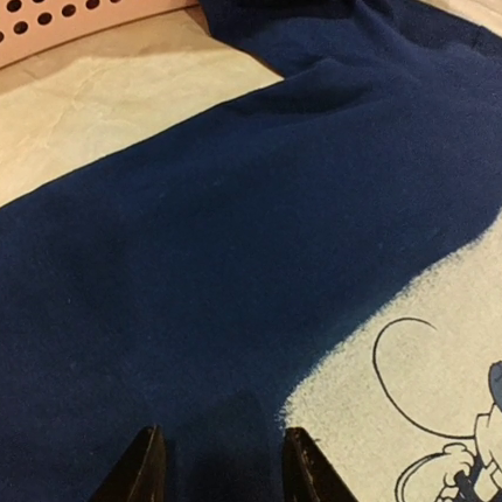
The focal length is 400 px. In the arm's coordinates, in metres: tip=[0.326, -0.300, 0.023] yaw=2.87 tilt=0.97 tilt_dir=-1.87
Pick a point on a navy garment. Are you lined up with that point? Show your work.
Navy garment: at (169, 285)
Where the gripper would land if lowered straight down: (220, 448)
Offset right in the image ≈ -0.017 m
Offset up in the image ≈ 0.053 m
Image right, in the arm's axes = (cos(yaw), sin(yaw)) = (cos(2.87), sin(2.87)) = (-0.963, 0.268)
Image up, in the arm's axes = (-sin(yaw), cos(yaw)) = (-0.268, -0.963)
Move = offset right × image right + offset up × image up = -0.017 × (-0.963, 0.268) + 0.053 × (-0.268, -0.963) = (0.002, -0.056) m
Target = tip + move = (0.326, -0.300) + (0.002, -0.056) = (0.328, -0.356) m
Distance to move = √(0.002² + (-0.056)²) = 0.056 m
Lined up (within 0.02 m)? 0.056 ≥ 0.02, so no
